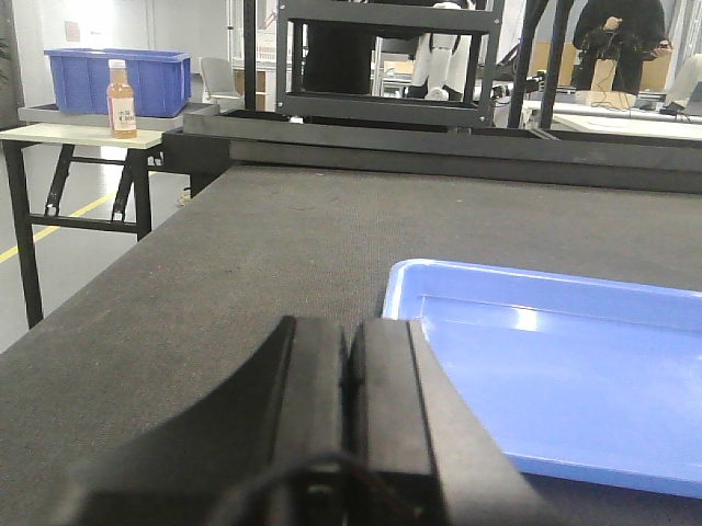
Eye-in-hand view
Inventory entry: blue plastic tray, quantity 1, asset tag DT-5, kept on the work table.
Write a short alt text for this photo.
A dark gripper reaches over a dark grey work surface with a blue tray on it, with a bottle and a blue bin in the background.

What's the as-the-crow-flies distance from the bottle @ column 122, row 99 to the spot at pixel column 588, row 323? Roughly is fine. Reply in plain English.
Around 132 centimetres.

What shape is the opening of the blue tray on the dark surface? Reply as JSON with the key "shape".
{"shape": "rectangular"}

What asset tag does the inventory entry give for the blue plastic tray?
The asset tag for the blue plastic tray is DT-5.

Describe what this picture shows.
A gripper's dark fingers are over a dark grey work surface beside an empty blue tray, with a bottle on a small table, a blue bin, metal frames and people in dark clothes further back.

